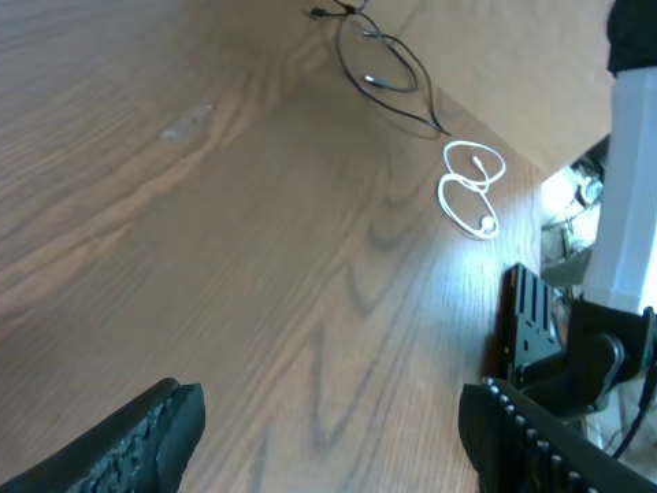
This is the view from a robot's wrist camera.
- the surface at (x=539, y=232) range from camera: 73.1 centimetres
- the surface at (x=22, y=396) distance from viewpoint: 26.9 centimetres
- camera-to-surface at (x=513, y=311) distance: 53.8 centimetres
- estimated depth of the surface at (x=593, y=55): 72.3 centimetres
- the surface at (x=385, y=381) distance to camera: 41.0 centimetres
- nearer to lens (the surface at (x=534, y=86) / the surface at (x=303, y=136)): the surface at (x=303, y=136)
